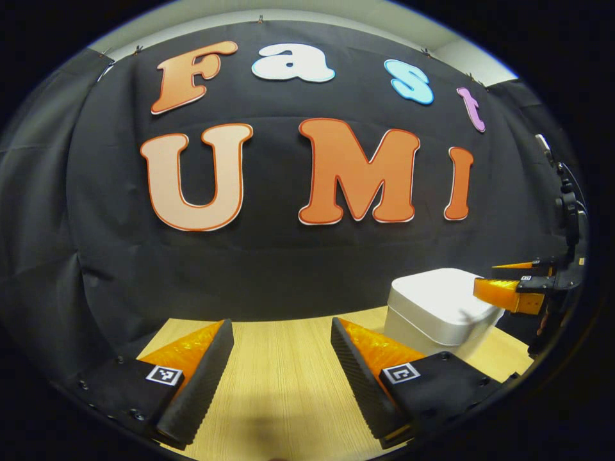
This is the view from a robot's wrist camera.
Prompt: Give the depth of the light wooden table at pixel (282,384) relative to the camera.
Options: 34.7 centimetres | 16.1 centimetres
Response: 34.7 centimetres

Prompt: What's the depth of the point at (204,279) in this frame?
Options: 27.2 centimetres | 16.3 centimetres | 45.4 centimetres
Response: 45.4 centimetres

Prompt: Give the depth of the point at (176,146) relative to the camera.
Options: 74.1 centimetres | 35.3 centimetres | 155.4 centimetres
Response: 35.3 centimetres

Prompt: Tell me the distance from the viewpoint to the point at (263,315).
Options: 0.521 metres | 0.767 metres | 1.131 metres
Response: 0.521 metres

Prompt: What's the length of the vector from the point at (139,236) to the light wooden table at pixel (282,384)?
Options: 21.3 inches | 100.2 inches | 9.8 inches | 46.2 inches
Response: 21.3 inches

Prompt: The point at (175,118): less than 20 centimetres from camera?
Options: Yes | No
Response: No

